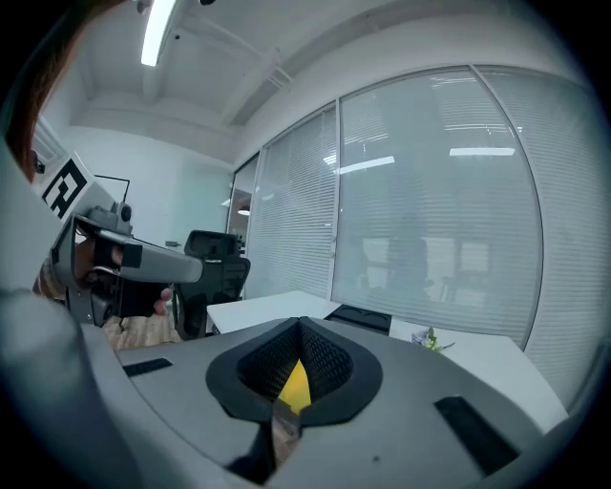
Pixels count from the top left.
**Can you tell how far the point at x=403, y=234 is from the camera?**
Roughly 596mm from the viewpoint.

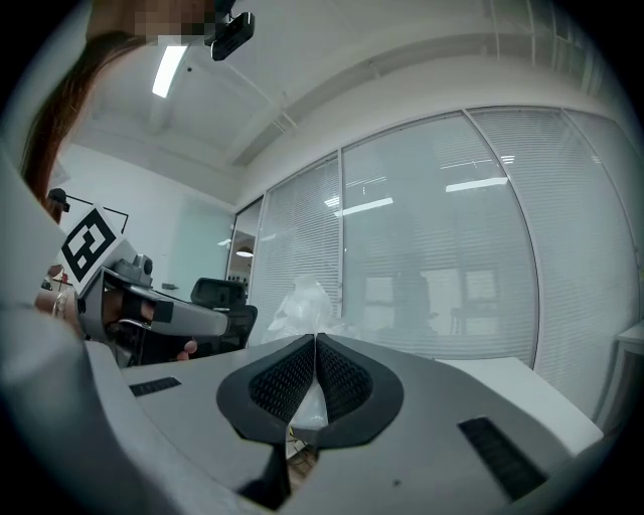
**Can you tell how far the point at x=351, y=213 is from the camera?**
Roughly 998mm from the viewpoint.

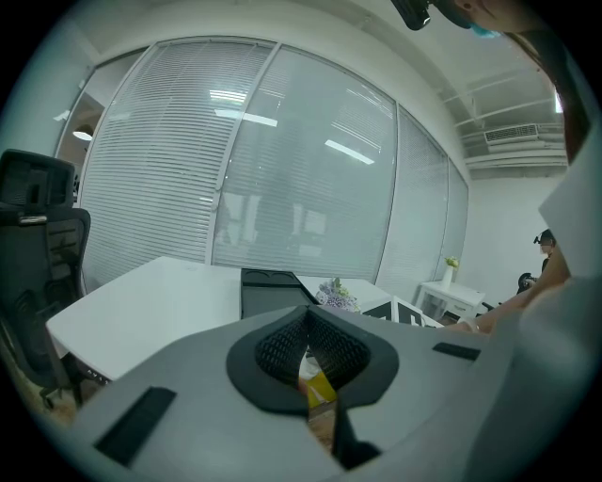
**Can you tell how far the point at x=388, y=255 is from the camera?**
Roughly 980mm from the viewpoint.

